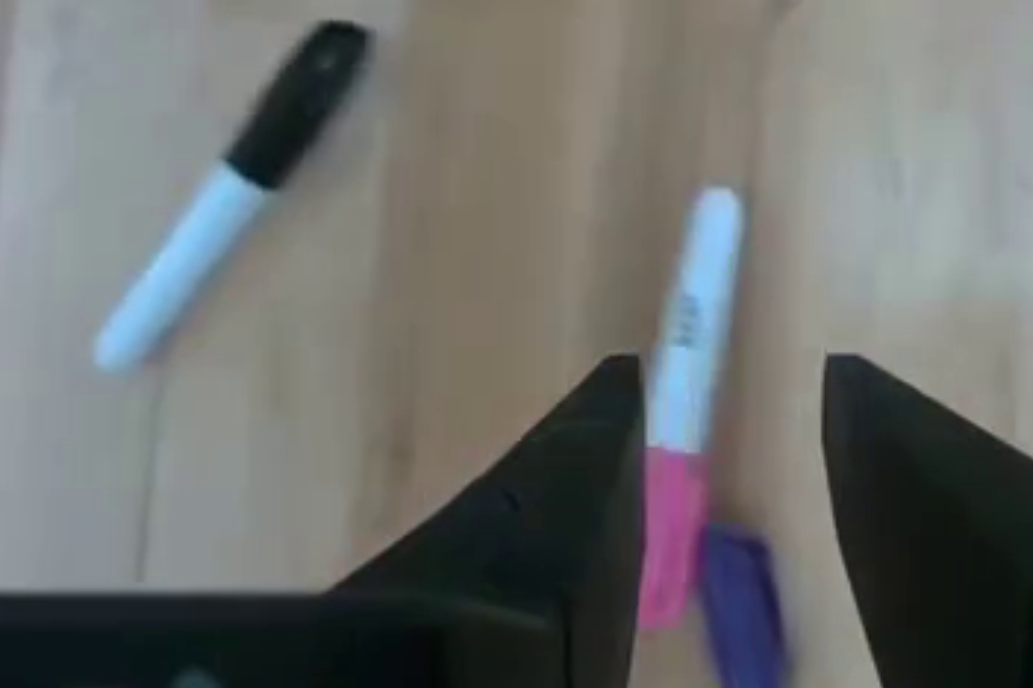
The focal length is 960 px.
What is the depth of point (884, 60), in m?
0.19
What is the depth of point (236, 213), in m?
0.19
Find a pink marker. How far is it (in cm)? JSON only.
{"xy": [687, 360], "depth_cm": 18.2}
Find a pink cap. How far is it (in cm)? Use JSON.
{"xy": [675, 468], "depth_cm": 18.1}
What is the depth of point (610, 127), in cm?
19.6
